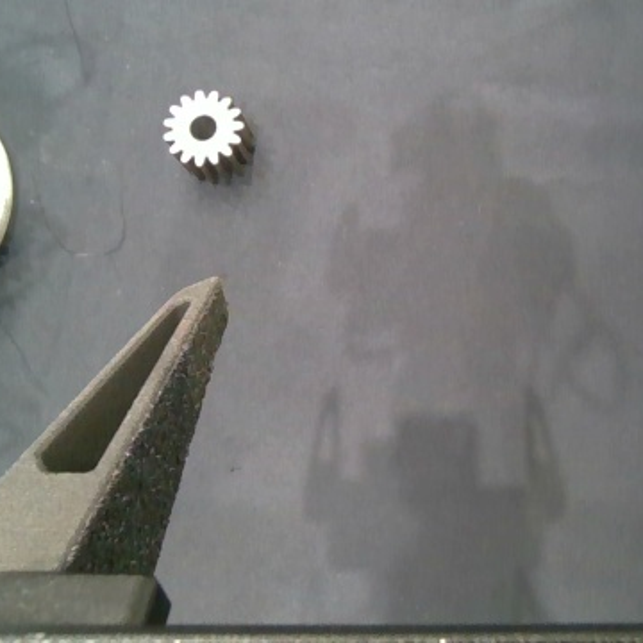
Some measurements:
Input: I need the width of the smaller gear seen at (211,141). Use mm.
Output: 40 mm.
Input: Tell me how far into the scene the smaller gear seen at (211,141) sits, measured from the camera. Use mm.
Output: 300 mm.
